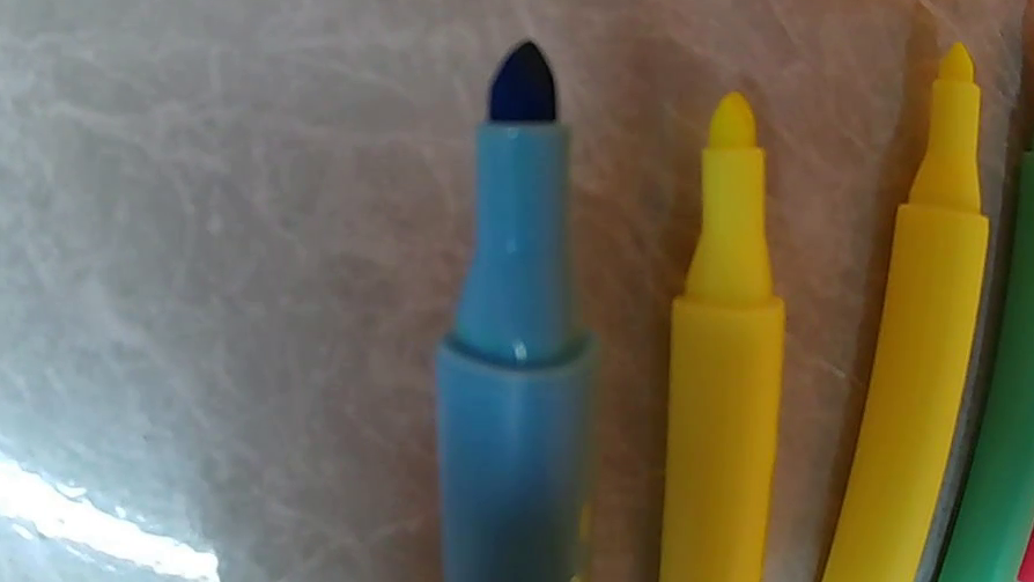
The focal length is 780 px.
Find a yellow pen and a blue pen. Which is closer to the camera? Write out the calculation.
Yellow pen: pixel (729, 316), depth ≈ 9.1 cm
Blue pen: pixel (518, 353), depth ≈ 6.6 cm
Depths: 6.6 < 9.1
Answer: blue pen
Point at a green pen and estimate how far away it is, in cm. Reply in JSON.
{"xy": [1032, 358], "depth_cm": 10.5}
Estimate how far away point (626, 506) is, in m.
0.10
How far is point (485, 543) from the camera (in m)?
0.07
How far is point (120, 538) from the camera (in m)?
0.09
